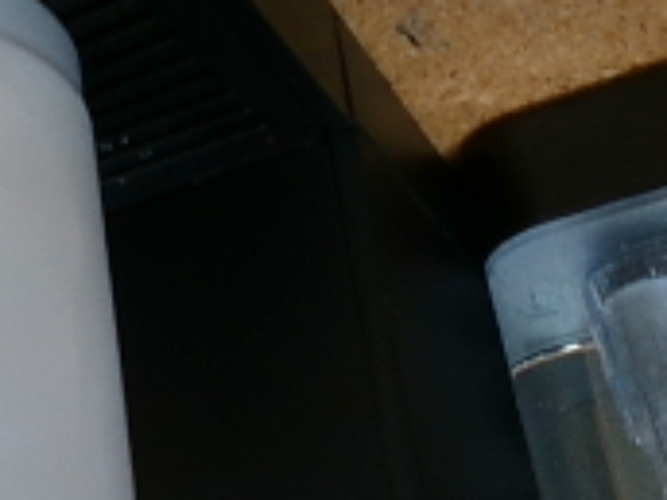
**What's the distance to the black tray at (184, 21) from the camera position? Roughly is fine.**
7 inches

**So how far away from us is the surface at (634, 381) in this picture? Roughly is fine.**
11 inches

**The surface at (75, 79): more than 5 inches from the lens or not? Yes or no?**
Yes

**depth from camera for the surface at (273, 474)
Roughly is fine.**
8 inches

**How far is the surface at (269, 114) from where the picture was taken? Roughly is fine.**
8 inches

